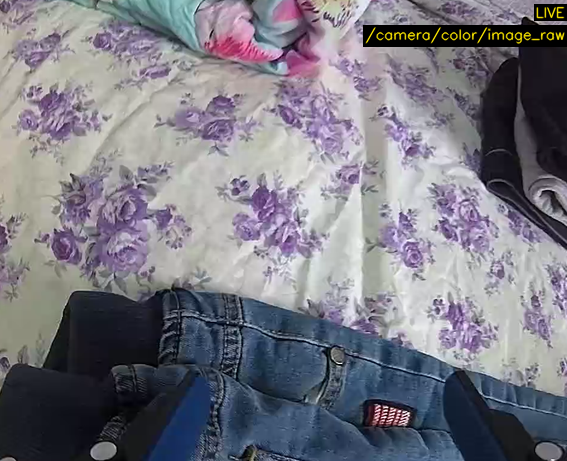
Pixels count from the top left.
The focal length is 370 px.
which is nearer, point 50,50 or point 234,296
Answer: Point 234,296.
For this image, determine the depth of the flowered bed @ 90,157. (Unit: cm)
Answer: Roughly 19.1 cm.
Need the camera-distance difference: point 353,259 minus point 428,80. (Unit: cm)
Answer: Roughly -13.6 cm.
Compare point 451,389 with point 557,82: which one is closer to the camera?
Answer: Point 451,389.
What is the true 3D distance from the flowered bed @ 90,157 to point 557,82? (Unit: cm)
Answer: Roughly 41.7 cm.
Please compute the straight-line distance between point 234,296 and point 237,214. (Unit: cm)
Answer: Roughly 4.8 cm.
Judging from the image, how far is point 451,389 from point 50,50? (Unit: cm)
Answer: Roughly 31.6 cm.
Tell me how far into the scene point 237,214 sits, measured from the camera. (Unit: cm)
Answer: Roughly 20.2 cm.
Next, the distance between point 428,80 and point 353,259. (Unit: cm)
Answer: Roughly 25.7 cm.
